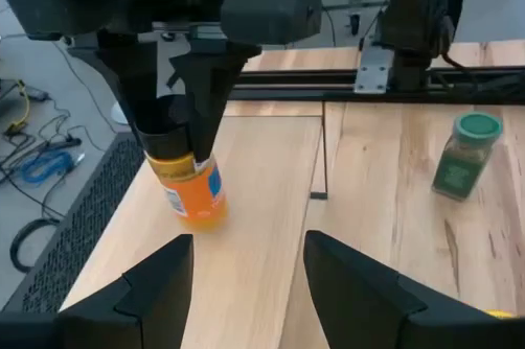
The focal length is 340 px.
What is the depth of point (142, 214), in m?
0.35
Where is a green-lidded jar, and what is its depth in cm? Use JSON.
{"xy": [477, 125], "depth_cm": 37.1}
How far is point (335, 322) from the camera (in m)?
0.08
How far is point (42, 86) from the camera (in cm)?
269.2
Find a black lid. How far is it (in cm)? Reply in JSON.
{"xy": [163, 136], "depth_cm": 21.5}
